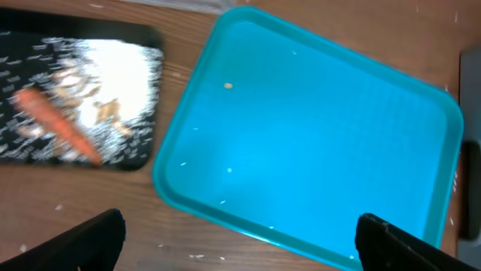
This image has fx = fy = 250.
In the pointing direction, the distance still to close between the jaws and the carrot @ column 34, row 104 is twenty centimetres.
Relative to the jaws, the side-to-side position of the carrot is twenty-four centimetres left.
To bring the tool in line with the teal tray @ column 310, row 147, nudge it right.
